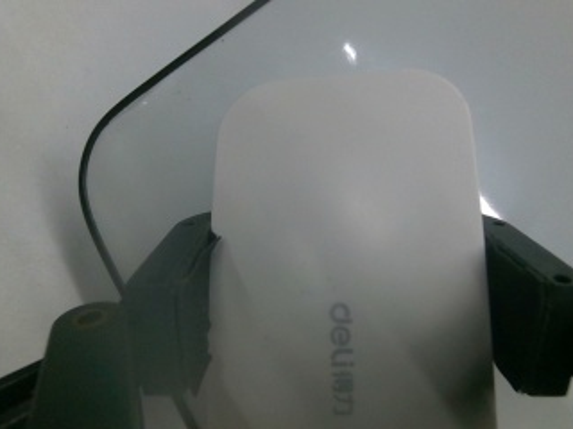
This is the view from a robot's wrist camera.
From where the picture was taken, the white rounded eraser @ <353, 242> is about 8 centimeters away.
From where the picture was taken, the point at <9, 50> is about 18 centimeters away.
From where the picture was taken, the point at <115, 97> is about 20 centimeters away.
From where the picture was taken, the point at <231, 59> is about 12 centimeters away.
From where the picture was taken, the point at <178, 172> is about 12 centimeters away.
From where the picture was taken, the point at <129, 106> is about 13 centimeters away.
